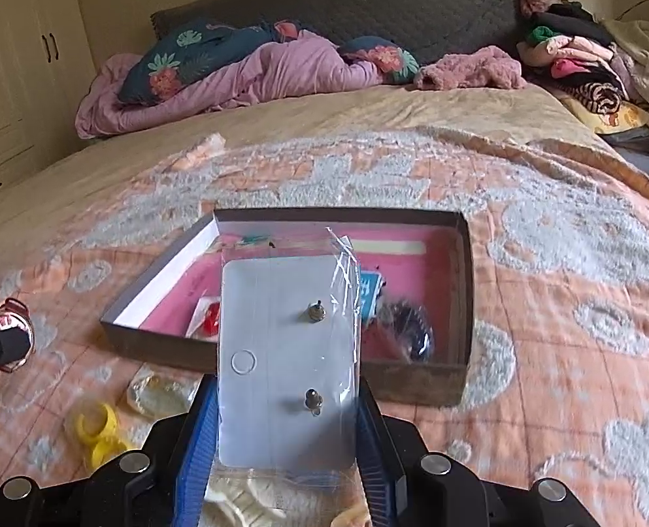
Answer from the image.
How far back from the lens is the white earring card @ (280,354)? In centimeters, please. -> Roughly 11 cm.
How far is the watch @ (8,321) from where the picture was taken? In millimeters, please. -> That's 175 mm.
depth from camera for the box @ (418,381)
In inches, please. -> Somewhere near 10 in.
